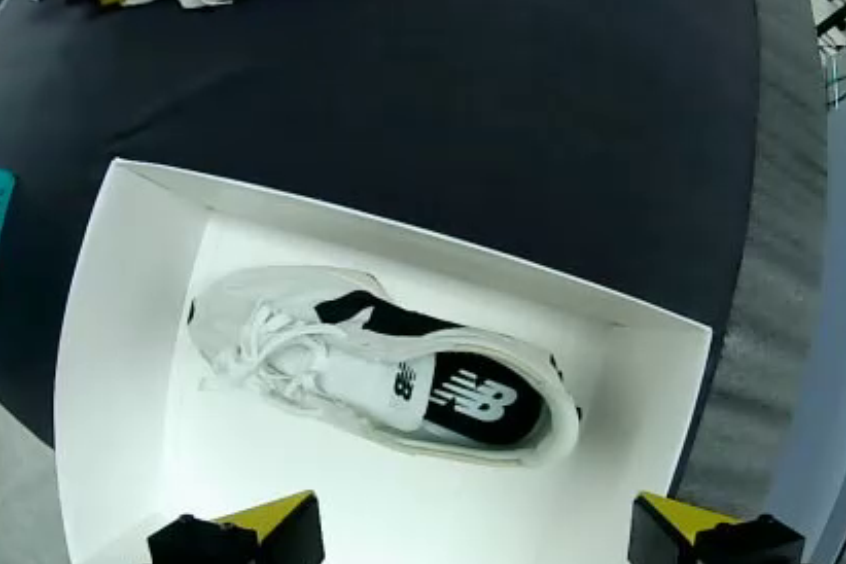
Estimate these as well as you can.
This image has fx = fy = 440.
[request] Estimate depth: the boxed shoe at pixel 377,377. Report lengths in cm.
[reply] 25.8 cm
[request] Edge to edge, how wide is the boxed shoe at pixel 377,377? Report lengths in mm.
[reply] 86 mm
